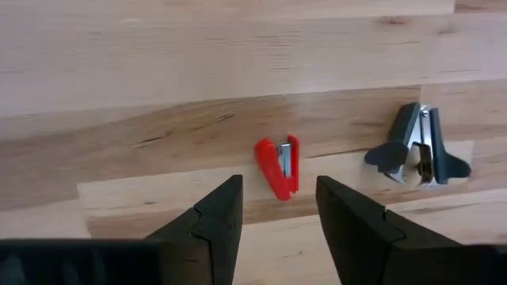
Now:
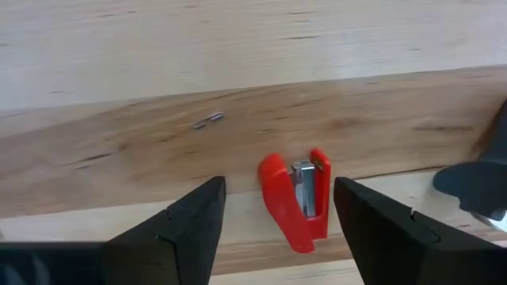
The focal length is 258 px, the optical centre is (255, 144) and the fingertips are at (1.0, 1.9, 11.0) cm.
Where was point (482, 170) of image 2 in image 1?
[391, 148]
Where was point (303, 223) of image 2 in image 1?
[283, 181]
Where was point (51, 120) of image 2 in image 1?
[125, 116]
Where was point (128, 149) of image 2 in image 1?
[172, 134]
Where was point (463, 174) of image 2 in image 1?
[380, 151]
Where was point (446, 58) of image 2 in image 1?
[365, 83]
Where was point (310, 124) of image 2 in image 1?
[287, 120]
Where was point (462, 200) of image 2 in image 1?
[379, 166]
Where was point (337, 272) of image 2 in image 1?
[307, 225]
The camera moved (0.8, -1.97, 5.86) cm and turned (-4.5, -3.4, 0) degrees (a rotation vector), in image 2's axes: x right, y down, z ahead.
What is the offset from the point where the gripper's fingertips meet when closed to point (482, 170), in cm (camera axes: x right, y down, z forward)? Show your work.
In image 1: (391, 148)
Lens distortion: small
With the camera's turn undone = (391, 148) rotated by (4.5, 3.4, 0) degrees = (412, 127)
Parallax in x = 412 − 482 = -70 px
Pixels from centre = 412 − 255 = 157 px
Depth = (focal length × move right − pixels from centre × move ahead) ÷ parallax = (258 × 0.8 − 157 × 5.86) ÷ (-70) = (206.4 − 920.02) ÷ (-70) = -713.62 ÷ (-70) = 10.2 cm
Right of the camera = (x − centre x) × depth ÷ focal length = (482 − 255) × 10.2 ÷ 258 = 9.0 cm
Down from the camera = (y − centre y) × depth ÷ focal length = (170 − 144) × 10.2 ÷ 258 = 1.0 cm
From the fingertips = (right, down, depth) − fingertips = (9.0, 1.0, 10.2) − (1.0, 1.9, 11.0) = (8.0, -0.9, -0.8) cm
Between the fingers? no
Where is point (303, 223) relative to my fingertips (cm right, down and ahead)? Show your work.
In image 1: (283, 181)
Lens distortion: small
With the camera's turn undone = (283, 181) rotated by (4.5, 3.4, 0) degrees = (298, 161)
Parallax in y = 161 − 223 = -62 px
Pixels from centre = 161 − 144 = 17 px
Depth = (focal length × move down − pixels from centre × move ahead) ÷ parallax = (258 × (-1.97) − 17 × 5.86) ÷ (-62) = (-508.26 − 99.62) ÷ (-62) = -607.88 ÷ (-62) = 9.8 cm
Right of the camera = (x − centre x) × depth ÷ focal length = (303 − 255) × 9.8 ÷ 258 = 1.8 cm
Down from the camera = (y − centre y) × depth ÷ focal length = (223 − 144) × 9.8 ÷ 258 = 3.0 cm
From the fingertips = (right, down, depth) − fingertips = (1.8, 3.0, 9.8) − (1.0, 1.9, 11.0) = (0.8, 1.1, -1.2) cm
Between the fingers? yes
